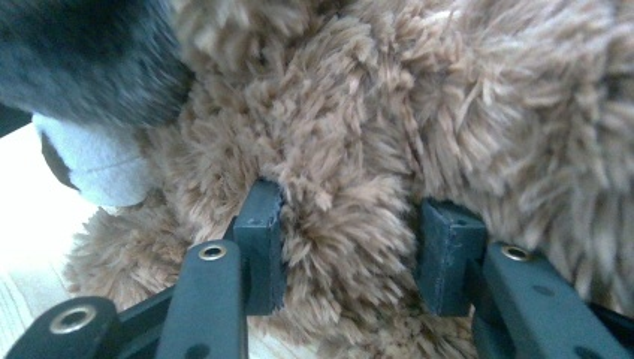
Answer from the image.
(1) what depth is the spot at column 244, row 268 at
Solution: 7.0 cm
(2) How far into the scene is the brown teddy at column 419, row 112, counting from the camera?
Solution: 7.6 cm
(3) What distance is the spot at column 335, row 225 from the camera at?
Solution: 8.3 cm
(4) How much is the distance from the spot at column 391, row 341 to the spot at column 244, row 268?
Solution: 5.0 cm
(5) Find the distance between the spot at column 260, row 201 and the camera.
Solution: 8.2 cm
(6) The spot at column 211, row 147 is it farther from camera than the spot at column 391, row 341? Answer yes or no.
Solution: Yes
